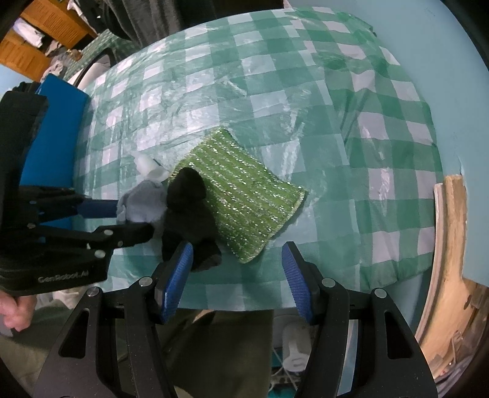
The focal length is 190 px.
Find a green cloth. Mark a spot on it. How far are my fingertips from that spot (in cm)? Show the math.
Where the fingertips would meet: at (237, 250), depth ≈ 12.9 cm
Green cloth: at (250, 203), depth ≈ 14.9 cm
Forward = object depth - fingertip depth = 14.9 - 12.9 = 2.0 cm
Right of the fingertips ≈ 1.0 cm
Down from the fingertips ≈ -3.2 cm
Distance = √(forward² + right² + down²) = √(2.0² + 1.0² + (-3.2)²) = 3.9 cm
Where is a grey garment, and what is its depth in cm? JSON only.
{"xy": [143, 203], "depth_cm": 13.9}
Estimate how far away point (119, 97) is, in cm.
21.5
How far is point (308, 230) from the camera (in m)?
0.146
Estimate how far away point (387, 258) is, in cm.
12.7
